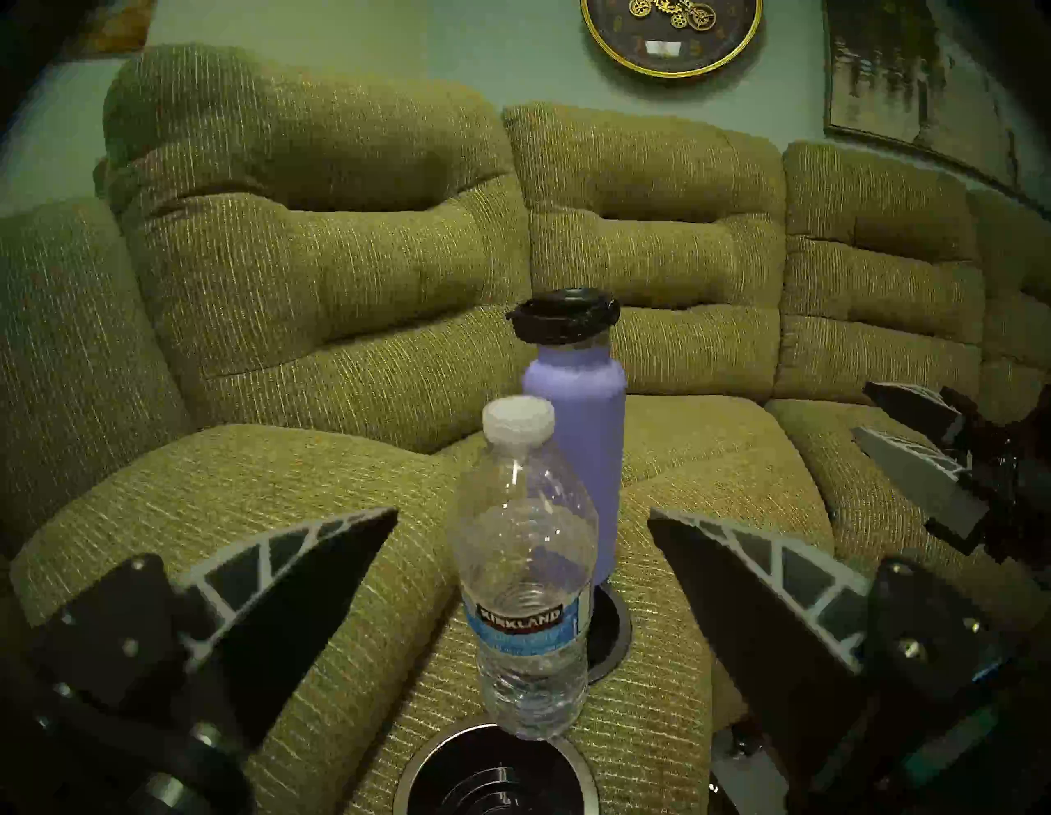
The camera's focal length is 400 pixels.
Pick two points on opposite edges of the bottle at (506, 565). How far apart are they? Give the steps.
Physical size ≈ 5.6 cm
Opposite edges: (456, 562), (592, 572)
Apparent size = √((592 - 456)² + (572 - 562)²) = 136 px
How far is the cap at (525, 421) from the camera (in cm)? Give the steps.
Physical size ≈ 2.7 cm
Opposite edges: (482, 421), (554, 421)
Apparent size = 554 - 482 = 72 px
Depth = focal length × physical size / apparent size = 400 × 2.7 / 72 = 15.0 cm
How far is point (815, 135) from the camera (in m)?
1.107
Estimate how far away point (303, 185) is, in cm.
53.1
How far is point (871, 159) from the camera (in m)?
0.821
